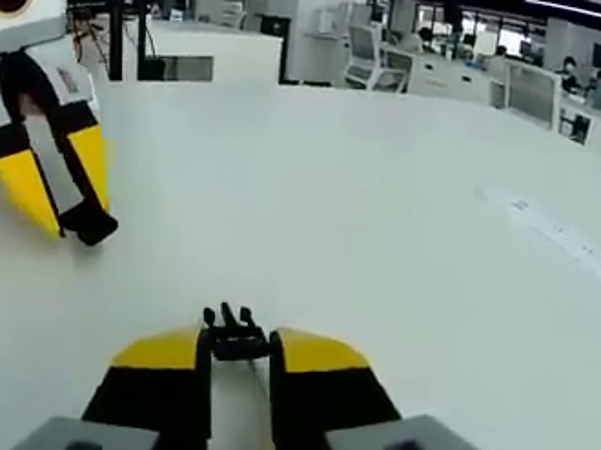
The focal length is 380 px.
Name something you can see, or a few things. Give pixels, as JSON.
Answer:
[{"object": "white table", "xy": [394, 204]}]

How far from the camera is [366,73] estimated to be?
2.80 metres

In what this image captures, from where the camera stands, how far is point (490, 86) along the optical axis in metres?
2.03

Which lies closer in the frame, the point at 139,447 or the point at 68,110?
the point at 139,447

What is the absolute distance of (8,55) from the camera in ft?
0.51

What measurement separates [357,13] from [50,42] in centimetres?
360.7

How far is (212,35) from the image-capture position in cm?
170.1

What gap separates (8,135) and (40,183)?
0.03 metres

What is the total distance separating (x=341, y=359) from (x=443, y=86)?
104.49 inches

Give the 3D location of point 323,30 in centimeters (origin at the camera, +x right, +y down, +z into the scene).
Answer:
(28.0, -198.6, 348.5)

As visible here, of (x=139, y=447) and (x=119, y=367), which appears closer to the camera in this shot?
(x=139, y=447)

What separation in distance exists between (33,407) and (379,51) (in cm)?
308.1

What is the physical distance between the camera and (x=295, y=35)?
3.65 meters

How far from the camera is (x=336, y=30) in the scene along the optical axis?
3355 mm

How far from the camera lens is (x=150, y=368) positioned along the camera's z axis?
0.291 ft

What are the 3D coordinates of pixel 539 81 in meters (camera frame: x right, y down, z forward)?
(1.362, -0.707, 1.658)

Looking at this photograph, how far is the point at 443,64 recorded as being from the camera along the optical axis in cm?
233.6
